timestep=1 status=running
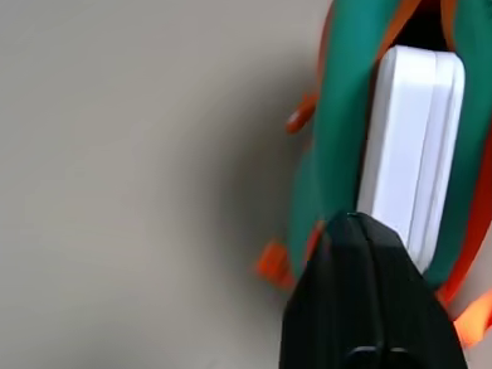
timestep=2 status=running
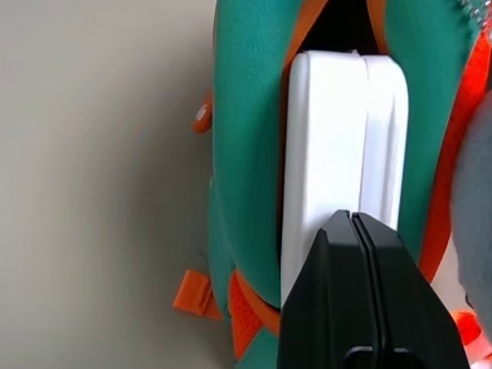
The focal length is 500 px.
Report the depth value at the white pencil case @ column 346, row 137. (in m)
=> Approximately 0.132 metres.
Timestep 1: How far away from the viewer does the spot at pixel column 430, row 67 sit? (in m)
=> Depth: 0.156 metres.
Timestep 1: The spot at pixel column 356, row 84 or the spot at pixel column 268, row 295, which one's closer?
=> The closer one is the spot at pixel column 356, row 84.
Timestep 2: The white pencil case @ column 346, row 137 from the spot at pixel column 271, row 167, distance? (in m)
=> About 0.031 metres, straight-line.
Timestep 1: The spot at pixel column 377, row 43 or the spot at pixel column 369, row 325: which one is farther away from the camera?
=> I'd go with the spot at pixel column 377, row 43.
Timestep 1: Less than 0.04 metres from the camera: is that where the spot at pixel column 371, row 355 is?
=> no
